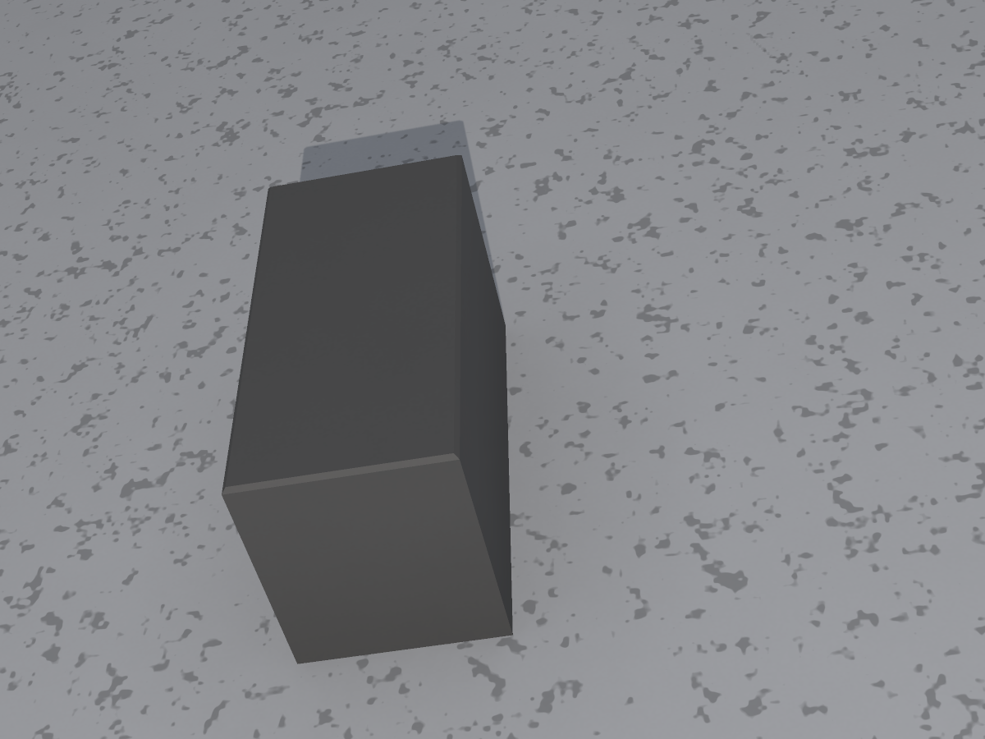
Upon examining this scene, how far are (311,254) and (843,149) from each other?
0.13 meters

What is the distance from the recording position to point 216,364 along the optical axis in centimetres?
36.4

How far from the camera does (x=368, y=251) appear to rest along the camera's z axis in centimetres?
30.5

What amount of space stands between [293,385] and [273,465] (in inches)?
0.73

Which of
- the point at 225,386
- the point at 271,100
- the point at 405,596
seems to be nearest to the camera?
the point at 405,596

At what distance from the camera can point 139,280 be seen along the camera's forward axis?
393 millimetres

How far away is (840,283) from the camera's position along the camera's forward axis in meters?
0.34

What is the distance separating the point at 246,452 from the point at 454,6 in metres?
0.22

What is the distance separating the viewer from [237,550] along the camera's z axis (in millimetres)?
321

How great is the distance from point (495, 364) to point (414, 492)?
6.3 cm

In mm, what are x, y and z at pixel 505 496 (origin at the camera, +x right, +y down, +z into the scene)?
(2, 24, 310)

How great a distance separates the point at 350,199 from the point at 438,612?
8.3 cm

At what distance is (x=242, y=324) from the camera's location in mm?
372

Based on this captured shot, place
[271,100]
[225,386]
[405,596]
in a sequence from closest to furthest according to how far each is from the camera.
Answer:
[405,596], [225,386], [271,100]

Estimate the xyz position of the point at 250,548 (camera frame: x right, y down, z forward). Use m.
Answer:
(-0.040, 0.030, 0.276)

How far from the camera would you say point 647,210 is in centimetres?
37.4

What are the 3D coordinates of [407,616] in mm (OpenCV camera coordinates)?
(-15, 43, 288)

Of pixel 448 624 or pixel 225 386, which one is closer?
pixel 448 624

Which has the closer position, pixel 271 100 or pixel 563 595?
pixel 563 595

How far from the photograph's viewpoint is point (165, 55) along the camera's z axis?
0.47m

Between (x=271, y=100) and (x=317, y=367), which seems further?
(x=271, y=100)

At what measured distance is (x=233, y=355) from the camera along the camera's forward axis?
1.197ft

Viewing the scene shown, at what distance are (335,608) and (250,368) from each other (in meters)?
0.04
